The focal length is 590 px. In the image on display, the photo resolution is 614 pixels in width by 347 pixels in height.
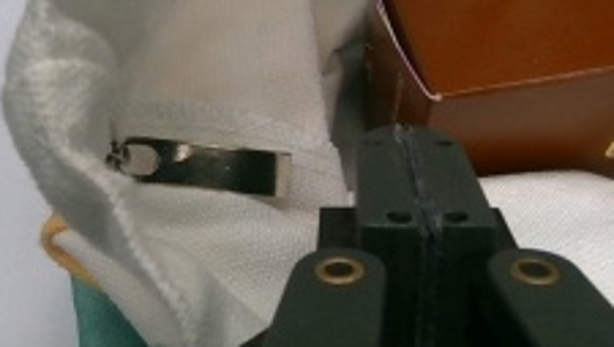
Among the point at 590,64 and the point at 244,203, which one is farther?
the point at 590,64

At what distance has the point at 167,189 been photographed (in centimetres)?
9.1

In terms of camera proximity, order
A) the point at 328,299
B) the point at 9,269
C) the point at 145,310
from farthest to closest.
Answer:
1. the point at 9,269
2. the point at 145,310
3. the point at 328,299

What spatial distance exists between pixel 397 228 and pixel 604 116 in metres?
0.08

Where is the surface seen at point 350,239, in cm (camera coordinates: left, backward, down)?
(-0.6, -8.3, 0.9)

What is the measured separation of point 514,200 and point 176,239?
0.249 ft

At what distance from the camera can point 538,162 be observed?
14.1 centimetres

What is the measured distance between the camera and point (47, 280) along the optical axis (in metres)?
0.15

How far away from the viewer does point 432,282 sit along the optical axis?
0.08 metres

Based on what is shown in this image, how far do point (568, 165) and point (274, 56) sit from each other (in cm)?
7.9

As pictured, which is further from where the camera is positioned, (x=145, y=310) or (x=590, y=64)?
(x=590, y=64)

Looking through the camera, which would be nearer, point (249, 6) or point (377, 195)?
point (377, 195)

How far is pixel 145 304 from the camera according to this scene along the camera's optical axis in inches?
3.41

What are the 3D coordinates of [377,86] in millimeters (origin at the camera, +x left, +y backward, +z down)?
(-17, -142, -21)

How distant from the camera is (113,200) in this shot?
82 millimetres

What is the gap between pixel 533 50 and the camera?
4.78 inches

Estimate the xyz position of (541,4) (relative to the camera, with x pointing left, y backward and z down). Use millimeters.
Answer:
(-53, -128, -38)

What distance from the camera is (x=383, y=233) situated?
0.08 metres

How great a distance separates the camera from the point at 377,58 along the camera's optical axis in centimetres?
13.7

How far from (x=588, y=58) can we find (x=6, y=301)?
0.15 meters

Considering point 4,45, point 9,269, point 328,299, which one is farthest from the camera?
point 4,45
